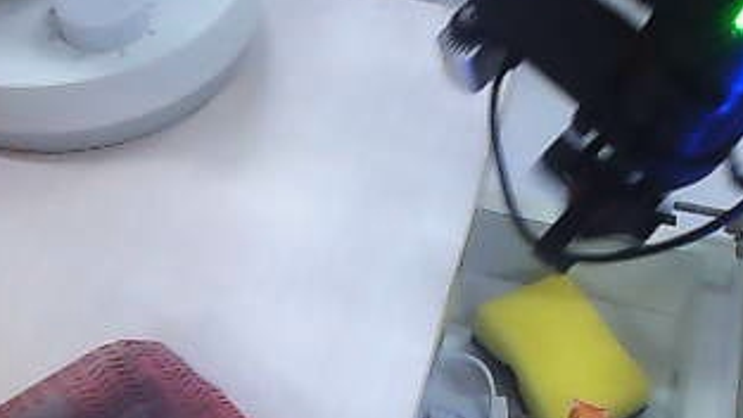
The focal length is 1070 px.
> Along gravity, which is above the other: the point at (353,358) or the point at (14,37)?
It's the point at (14,37).
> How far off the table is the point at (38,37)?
It's 0.052 m up.
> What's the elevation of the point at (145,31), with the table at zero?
It's 0.050 m up.
